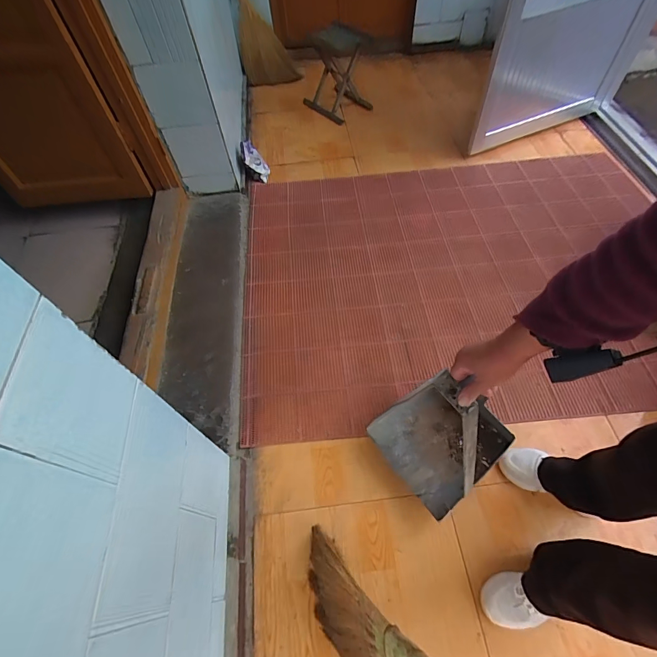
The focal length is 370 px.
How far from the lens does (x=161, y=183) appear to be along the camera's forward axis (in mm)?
1465

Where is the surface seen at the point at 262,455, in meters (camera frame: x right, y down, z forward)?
(-0.183, 0.350, 1.012)

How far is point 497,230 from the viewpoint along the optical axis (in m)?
1.408

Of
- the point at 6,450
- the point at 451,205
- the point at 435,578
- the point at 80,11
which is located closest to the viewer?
the point at 6,450

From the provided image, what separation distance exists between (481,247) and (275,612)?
1.287m

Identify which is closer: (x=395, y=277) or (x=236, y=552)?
(x=236, y=552)

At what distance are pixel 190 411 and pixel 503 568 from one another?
0.881m

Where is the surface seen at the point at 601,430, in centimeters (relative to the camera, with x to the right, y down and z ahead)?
(75.5, 28.2, 100.9)

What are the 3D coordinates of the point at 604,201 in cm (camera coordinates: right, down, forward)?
(109.9, -50.6, 145.5)

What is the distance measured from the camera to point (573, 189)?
1526 mm

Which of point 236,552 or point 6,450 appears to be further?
point 236,552

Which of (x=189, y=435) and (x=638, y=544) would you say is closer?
(x=189, y=435)

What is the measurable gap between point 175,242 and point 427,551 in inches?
50.72

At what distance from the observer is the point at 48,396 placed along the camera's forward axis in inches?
14.53

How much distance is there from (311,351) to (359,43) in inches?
61.84

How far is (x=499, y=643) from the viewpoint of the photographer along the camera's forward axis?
2.533 feet

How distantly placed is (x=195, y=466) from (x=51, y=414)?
1.301 ft

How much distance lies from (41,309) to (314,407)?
791 millimetres

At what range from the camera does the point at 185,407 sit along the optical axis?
1.044m

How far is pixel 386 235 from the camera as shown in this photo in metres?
1.456

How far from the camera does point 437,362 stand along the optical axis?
1.149 metres

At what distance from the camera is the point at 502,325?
3.856ft

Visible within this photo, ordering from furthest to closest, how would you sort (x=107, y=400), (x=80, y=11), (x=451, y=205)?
(x=451, y=205) → (x=80, y=11) → (x=107, y=400)
